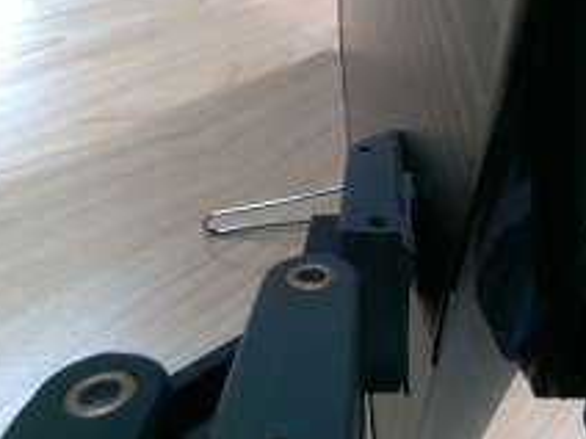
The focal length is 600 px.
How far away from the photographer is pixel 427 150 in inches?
3.46

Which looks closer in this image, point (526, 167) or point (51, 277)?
point (526, 167)

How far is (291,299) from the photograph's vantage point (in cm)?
7.3

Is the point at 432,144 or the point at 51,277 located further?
the point at 51,277

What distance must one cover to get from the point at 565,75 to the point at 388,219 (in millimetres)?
38

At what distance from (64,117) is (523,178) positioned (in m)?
0.290

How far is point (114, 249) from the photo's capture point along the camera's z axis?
276 mm

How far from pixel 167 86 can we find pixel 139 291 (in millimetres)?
125

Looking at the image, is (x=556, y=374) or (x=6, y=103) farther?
(x=6, y=103)

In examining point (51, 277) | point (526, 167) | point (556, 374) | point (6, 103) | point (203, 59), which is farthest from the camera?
point (203, 59)

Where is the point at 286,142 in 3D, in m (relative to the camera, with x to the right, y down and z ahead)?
(-0.003, -0.043, 0.337)

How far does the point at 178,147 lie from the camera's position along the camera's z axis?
1.038 ft

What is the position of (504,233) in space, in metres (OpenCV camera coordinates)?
(0.023, 0.002, 0.064)

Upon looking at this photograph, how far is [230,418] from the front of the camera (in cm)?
5.8

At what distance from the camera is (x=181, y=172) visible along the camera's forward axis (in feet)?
1.011

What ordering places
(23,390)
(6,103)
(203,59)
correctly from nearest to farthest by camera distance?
(23,390) < (6,103) < (203,59)

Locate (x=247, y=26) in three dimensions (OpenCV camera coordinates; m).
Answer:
(-0.028, -0.125, 0.387)

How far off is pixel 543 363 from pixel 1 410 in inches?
8.16

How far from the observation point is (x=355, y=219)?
0.085 m

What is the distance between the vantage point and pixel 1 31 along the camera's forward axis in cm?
33.5

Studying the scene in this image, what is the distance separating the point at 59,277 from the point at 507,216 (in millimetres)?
233

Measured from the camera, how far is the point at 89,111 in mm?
317
